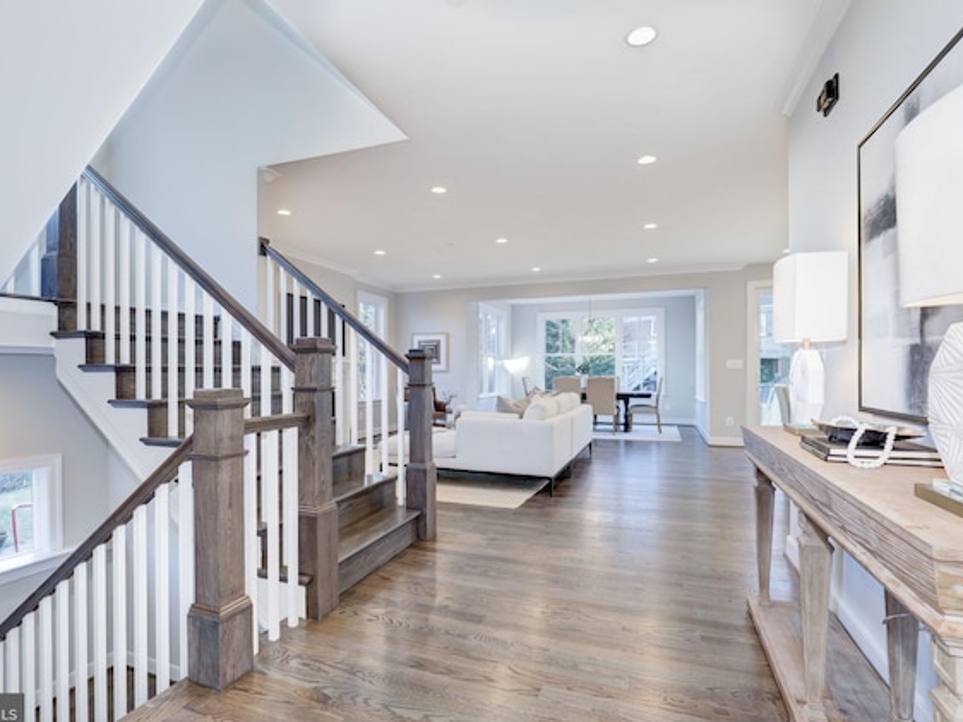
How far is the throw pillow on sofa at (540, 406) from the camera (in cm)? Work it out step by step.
Edge pixels: (523, 413), (559, 410)
True span ≈ 34.1 cm
Span in the image = √((559 - 523)² + (413 - 410)²) = 36 px
Focal length ≈ 510 px
Depth = focal length · true span / span in the image = 510 · 34.1 / 36 = 483.1 cm
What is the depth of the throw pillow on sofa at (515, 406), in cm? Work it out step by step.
Edge pixels: (496, 400), (529, 403)
True span ≈ 36.4 cm
Span in the image = √((529 - 496)² + (403 - 400)²) = 33 px
Depth = focal length · true span / span in the image = 510 · 36.4 / 33 = 562.5 cm
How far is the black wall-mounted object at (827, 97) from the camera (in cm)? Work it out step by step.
Edge pixels: (838, 73), (818, 113)
True span ≈ 20.1 cm
Span in the image = √((838 - 818)² + (113 - 73)²) = 45 px
Depth = focal length · true span / span in the image = 510 · 20.1 / 45 = 227.8 cm
